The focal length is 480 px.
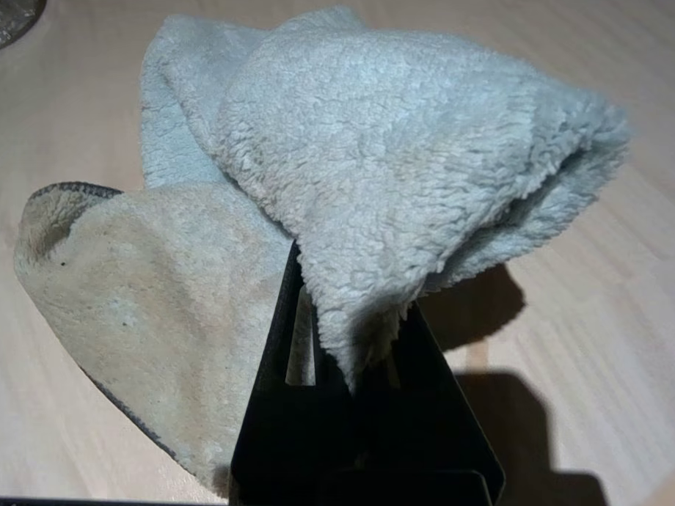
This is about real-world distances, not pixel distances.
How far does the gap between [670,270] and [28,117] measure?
299 mm

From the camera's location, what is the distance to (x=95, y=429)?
17.6 cm

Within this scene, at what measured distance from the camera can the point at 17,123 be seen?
0.777ft

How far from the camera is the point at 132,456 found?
6.74 inches

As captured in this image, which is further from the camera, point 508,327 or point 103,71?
point 103,71

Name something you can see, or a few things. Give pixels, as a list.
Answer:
- cloth (398, 169)

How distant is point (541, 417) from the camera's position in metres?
0.169

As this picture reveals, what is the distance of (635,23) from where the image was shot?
0.229m

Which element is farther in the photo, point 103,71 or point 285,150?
point 103,71

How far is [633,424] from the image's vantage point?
16.7 centimetres

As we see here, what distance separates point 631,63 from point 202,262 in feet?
0.670

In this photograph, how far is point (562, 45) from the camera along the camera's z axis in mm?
228

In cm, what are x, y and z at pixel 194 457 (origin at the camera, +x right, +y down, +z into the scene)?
(-4.6, 6.6, 14.9)

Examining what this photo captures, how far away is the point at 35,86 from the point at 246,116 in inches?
7.00

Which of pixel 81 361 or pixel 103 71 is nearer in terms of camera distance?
pixel 81 361

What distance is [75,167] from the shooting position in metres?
0.223

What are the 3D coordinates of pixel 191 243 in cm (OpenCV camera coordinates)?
(-5.0, -0.3, 16.0)

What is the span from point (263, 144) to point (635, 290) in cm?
14.5
